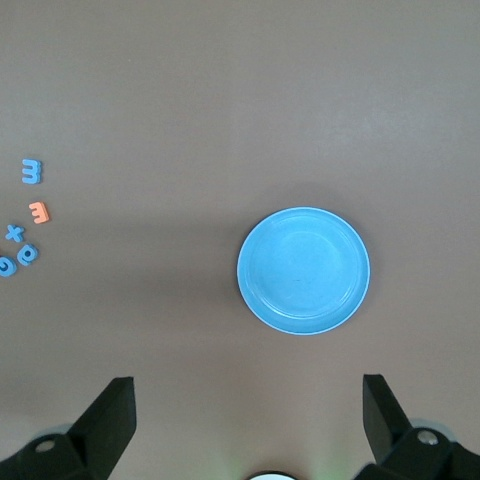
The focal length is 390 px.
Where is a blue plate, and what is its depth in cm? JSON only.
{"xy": [304, 262], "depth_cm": 59.3}
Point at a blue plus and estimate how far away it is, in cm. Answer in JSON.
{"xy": [15, 232], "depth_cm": 61.2}
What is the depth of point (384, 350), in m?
0.618
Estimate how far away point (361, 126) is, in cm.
55.6
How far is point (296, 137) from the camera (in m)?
0.565
